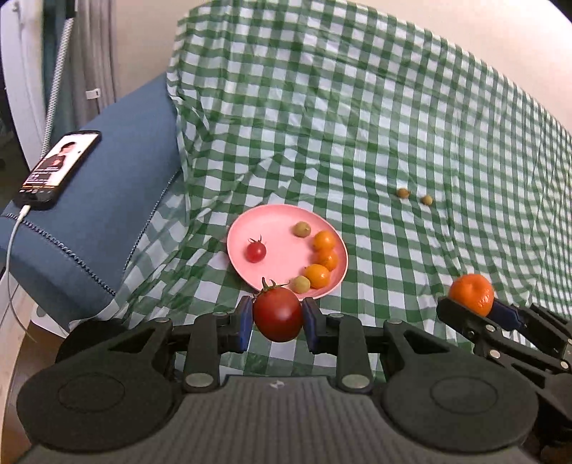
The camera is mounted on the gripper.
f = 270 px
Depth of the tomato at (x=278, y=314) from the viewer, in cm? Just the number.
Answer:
13.4
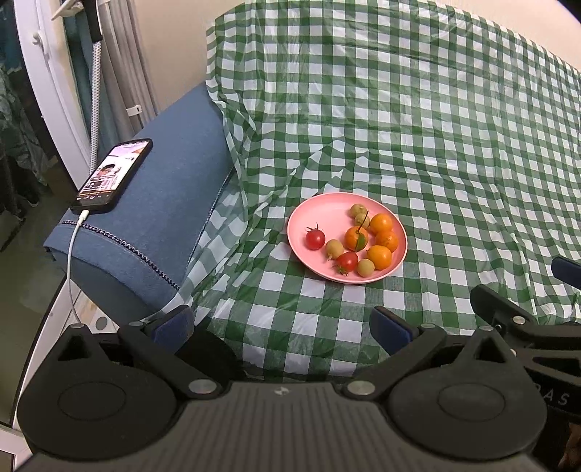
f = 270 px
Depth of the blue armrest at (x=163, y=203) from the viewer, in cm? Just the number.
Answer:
32.7
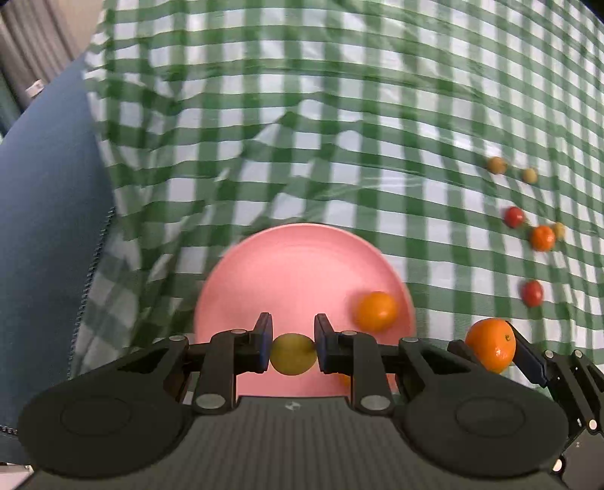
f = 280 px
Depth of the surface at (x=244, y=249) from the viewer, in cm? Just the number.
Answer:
26.8
